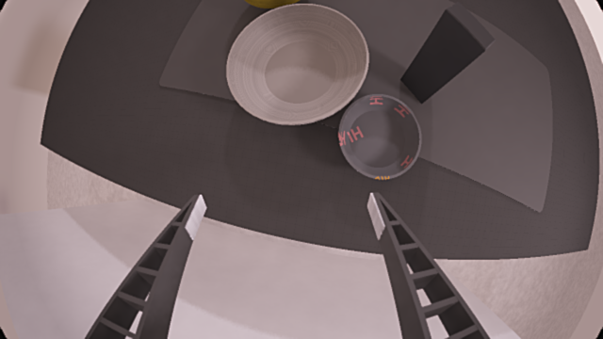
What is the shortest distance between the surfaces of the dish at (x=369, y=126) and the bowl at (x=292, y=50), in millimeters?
approx. 5 millimeters
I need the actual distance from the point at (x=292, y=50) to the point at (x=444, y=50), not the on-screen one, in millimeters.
approx. 166 millimeters
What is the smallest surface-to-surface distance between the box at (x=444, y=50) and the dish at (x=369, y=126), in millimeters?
approx. 29 millimeters
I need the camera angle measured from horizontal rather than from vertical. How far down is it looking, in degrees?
approx. 81°
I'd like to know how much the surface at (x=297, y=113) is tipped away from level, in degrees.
approx. 38°
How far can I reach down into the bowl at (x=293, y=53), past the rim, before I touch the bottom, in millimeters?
approx. 36 millimeters
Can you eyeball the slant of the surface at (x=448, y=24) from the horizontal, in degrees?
approx. 90°
